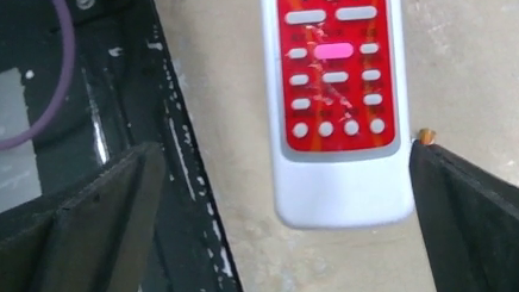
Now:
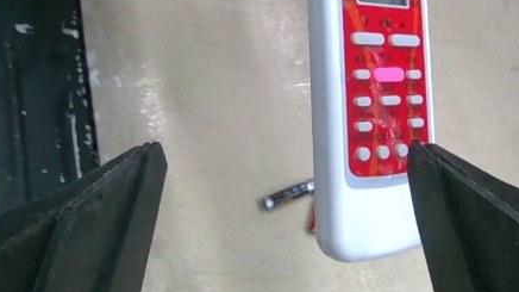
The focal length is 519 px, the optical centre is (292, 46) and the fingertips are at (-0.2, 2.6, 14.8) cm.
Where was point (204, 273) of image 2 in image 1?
[316, 245]
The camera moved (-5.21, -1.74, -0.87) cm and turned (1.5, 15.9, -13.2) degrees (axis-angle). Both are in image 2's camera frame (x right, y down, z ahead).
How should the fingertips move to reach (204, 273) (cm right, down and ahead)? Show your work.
In image 1: (316, 245)
Lens distortion: small
With the camera's turn undone = (316, 245) rotated by (-1.5, -15.9, 13.2) degrees = (120, 252)
Shift in x = 120 - 204 = -84 px
Pixels from centre = 120 - 292 = -172 px
Depth = (focal length * move right - pixels from centre * move ahead) / shift = (519 * (-5.21) - (-172) * (-0.87)) / (-84) = (-2703.99 - 149.64) / (-84) = -2853.63 / (-84) = 34.0 cm
Right of the camera: about -5.9 cm
Down from the camera: about 14.9 cm
From the fingertips = (right, down, depth) - fingertips = (-5.9, 14.9, 34.0) - (-0.2, 2.6, 14.8) = (-5.7, 12.3, 19.2) cm
Between the fingers? no
